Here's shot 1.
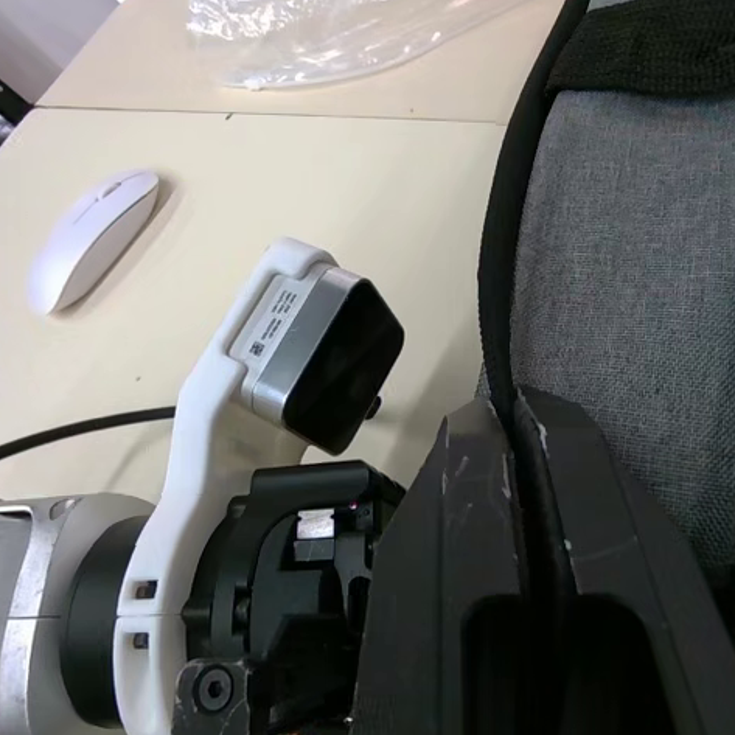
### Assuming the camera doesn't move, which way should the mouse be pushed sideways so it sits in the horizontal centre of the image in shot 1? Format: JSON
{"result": "right"}

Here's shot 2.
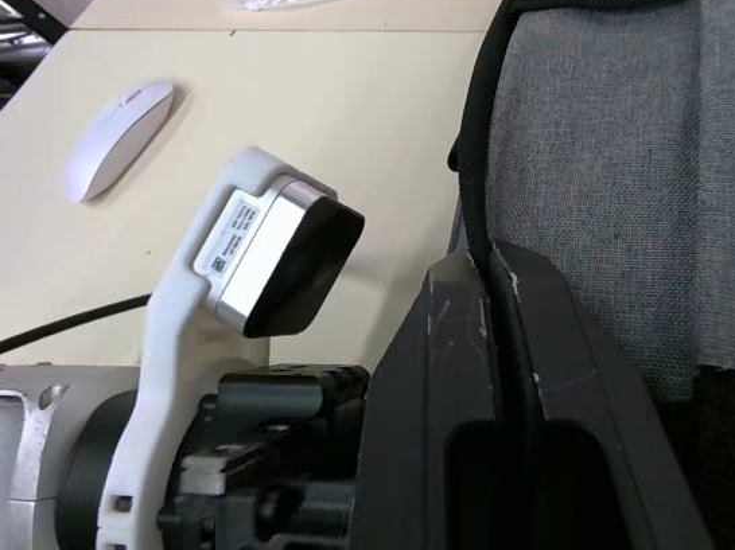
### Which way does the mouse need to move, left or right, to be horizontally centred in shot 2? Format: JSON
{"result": "right"}

